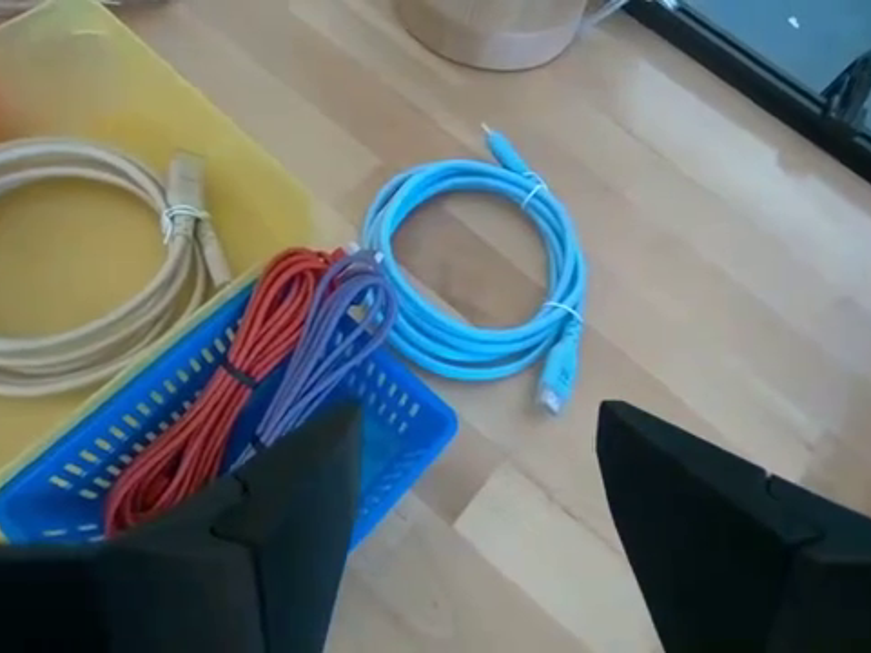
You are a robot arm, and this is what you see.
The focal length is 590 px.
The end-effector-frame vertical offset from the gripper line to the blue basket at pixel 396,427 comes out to 9.8 cm down.
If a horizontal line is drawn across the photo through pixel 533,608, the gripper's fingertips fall above it.
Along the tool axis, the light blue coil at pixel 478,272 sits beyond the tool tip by 24.6 cm.
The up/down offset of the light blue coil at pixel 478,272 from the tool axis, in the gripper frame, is 3.9 cm down.
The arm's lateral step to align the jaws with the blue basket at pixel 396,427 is 2.9 cm left.
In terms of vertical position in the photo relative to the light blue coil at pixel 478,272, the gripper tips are further down.
